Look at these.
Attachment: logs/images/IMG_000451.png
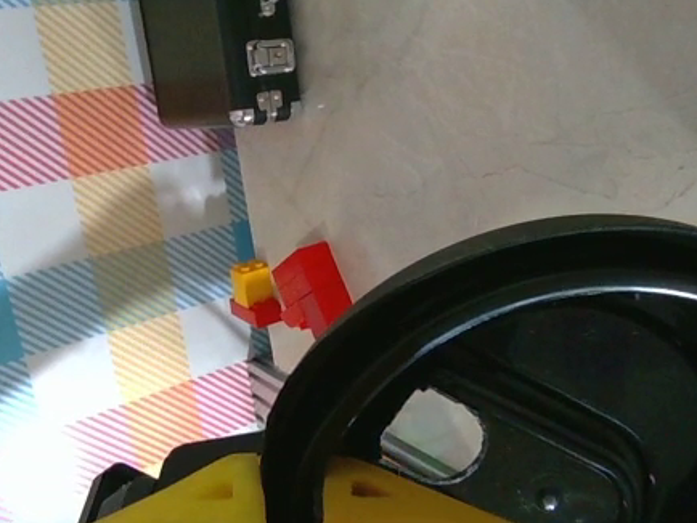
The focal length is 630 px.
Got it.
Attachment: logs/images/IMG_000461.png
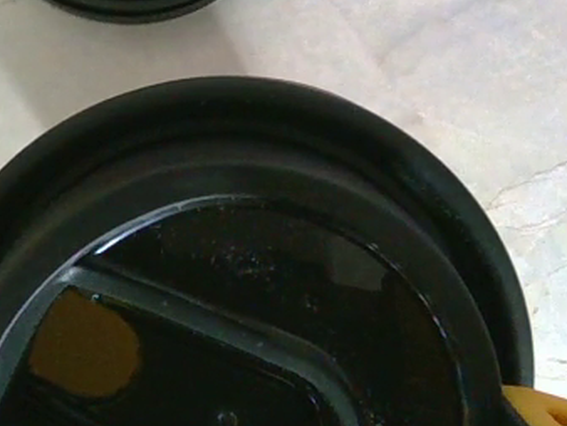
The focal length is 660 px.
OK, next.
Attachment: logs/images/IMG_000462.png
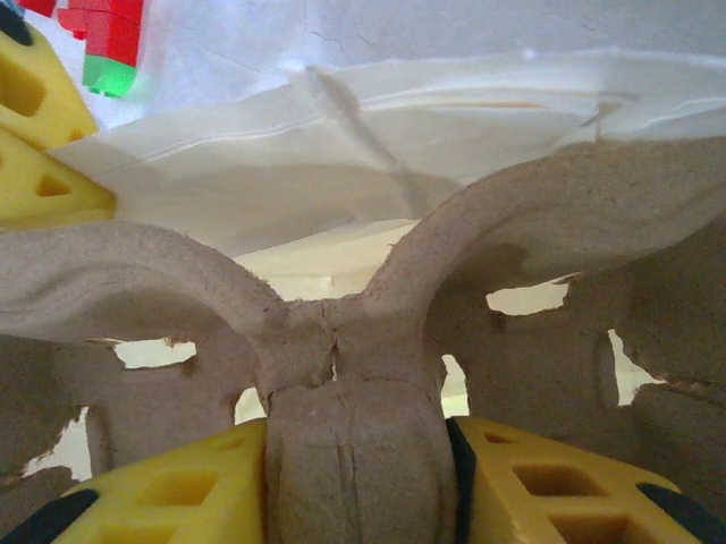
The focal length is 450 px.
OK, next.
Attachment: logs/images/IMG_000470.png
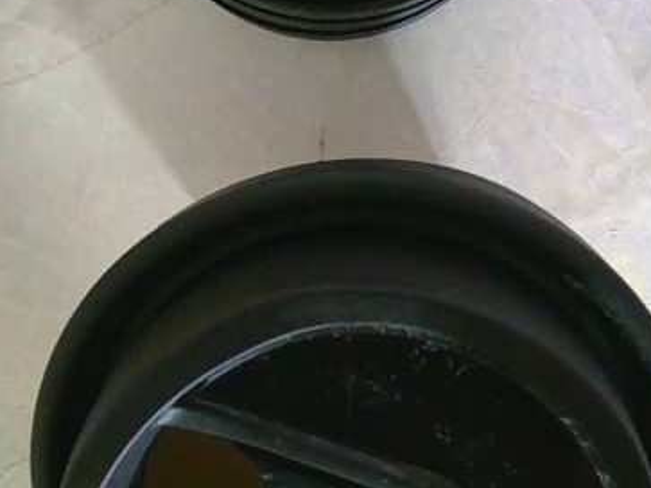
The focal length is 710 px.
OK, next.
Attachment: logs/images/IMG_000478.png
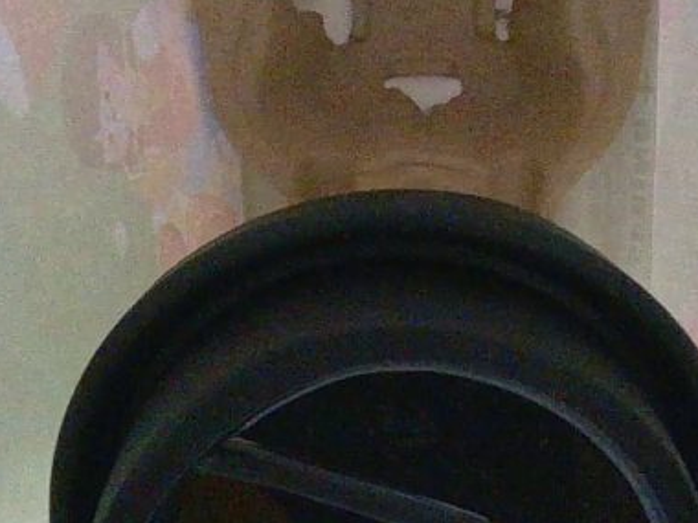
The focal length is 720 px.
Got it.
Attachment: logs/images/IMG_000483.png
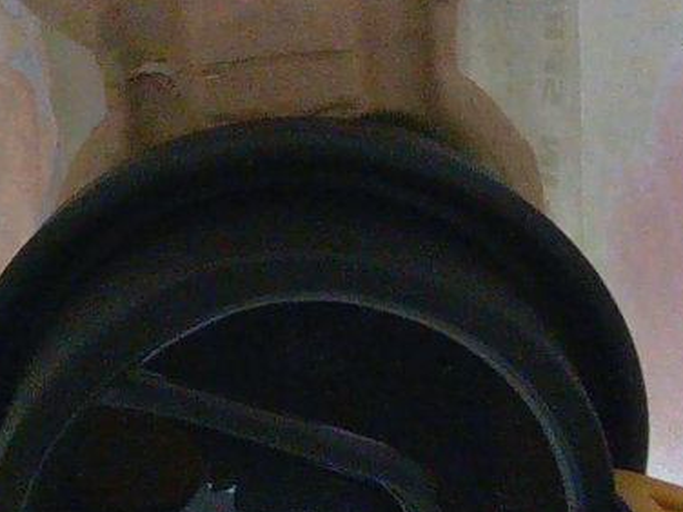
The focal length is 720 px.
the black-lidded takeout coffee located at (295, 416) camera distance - 74 millimetres.
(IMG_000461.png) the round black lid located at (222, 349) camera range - 83 millimetres.
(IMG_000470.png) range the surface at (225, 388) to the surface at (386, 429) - 19 millimetres.
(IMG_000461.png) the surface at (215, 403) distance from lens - 87 millimetres.
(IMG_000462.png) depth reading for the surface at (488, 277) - 102 millimetres.
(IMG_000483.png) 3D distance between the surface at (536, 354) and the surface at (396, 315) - 14 millimetres.
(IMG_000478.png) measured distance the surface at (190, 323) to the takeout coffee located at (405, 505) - 35 millimetres.
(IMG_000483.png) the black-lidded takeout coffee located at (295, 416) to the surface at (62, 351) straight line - 25 millimetres.
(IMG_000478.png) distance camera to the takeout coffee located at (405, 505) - 76 millimetres.
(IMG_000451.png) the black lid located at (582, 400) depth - 105 millimetres.
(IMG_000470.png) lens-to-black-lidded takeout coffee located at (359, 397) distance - 77 millimetres.
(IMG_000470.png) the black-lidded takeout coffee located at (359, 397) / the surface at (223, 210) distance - 28 millimetres.
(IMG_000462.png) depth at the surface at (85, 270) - 74 millimetres.
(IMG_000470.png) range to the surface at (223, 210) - 87 millimetres.
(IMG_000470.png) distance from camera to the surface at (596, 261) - 86 millimetres.
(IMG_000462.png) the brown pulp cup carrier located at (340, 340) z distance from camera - 77 millimetres.
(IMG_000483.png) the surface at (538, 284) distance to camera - 88 millimetres.
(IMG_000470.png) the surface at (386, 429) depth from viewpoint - 78 millimetres.
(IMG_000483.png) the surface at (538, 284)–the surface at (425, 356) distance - 23 millimetres.
